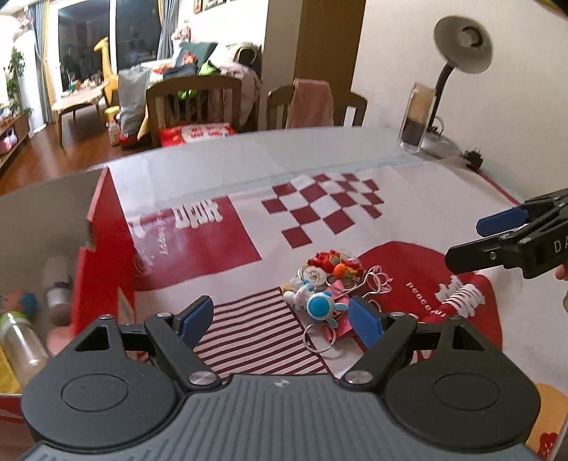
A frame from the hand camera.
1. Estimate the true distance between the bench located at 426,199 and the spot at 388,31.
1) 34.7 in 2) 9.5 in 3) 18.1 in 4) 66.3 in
1) 34.7 in
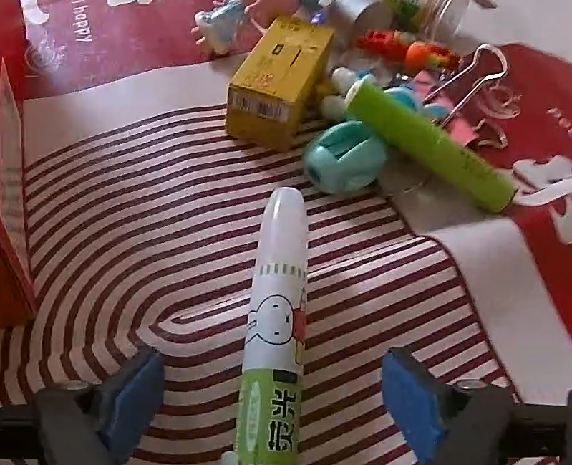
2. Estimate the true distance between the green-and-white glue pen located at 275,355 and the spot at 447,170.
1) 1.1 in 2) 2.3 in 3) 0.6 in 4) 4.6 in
4) 4.6 in
